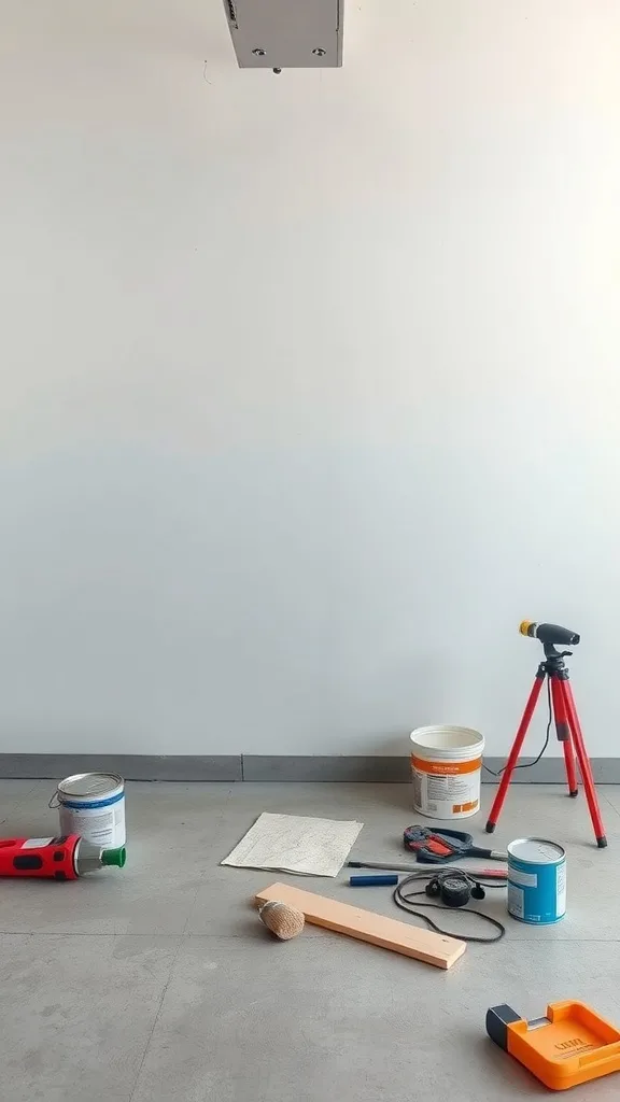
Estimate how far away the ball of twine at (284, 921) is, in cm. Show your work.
Endpoints: (259, 919), (305, 919)
Physical size ≈ 11.0 cm
Apparent size = 305 − 259 = 46 px
Focal length ≈ 870 px
Depth = focal length × physical size / apparent size = 870 × 11.0 / 46 = 208.0 cm
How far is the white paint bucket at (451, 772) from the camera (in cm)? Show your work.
Endpoints: (446, 725), (446, 820)
Physical size ≈ 31.1 cm
Apparent size = 820 − 725 = 95 px
Depth = focal length × physical size / apparent size = 870 × 31.1 / 95 = 284.8 cm
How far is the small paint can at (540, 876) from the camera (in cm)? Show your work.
Endpoints: (536, 838), (536, 925)
Physical size ≈ 21.8 cm
Apparent size = 925 − 838 = 87 px
Depth = focal length × physical size / apparent size = 870 × 21.8 / 87 = 218.0 cm
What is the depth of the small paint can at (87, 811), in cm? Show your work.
Endpoints: (102, 772), (102, 850)
Physical size ≈ 22.5 cm
Apparent size = 850 − 772 = 78 px
Depth = focal length × physical size / apparent size = 870 × 22.5 / 78 = 251.0 cm
